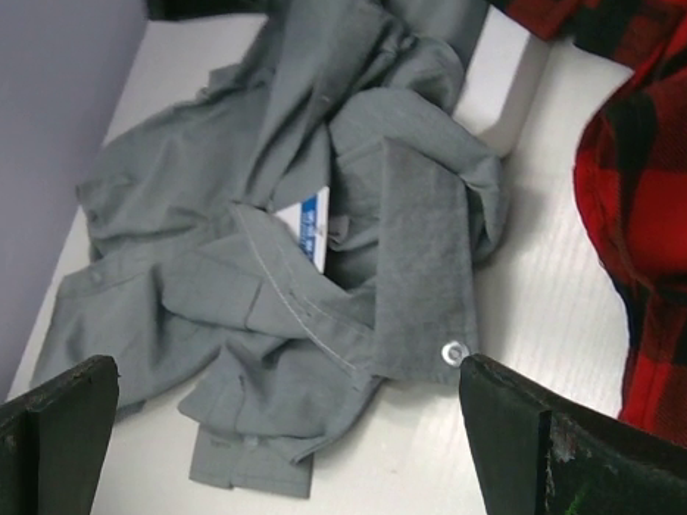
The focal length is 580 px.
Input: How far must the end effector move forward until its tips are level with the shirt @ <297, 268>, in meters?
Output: 0.134 meters
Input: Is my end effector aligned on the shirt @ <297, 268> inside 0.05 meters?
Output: no
